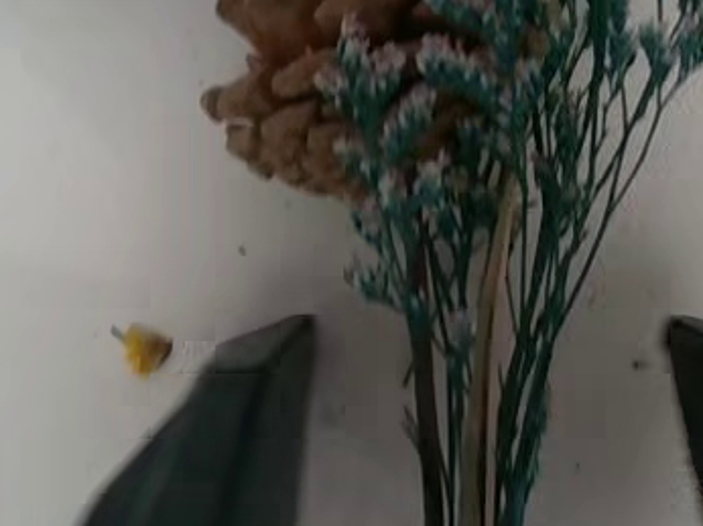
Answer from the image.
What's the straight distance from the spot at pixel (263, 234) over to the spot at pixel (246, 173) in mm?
9 millimeters

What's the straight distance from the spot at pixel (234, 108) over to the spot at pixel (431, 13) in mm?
28 millimeters

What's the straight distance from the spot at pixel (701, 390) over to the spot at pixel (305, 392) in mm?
51 millimeters

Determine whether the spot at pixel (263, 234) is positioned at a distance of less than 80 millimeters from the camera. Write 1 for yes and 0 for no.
0

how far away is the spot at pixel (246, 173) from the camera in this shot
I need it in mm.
118 millimeters

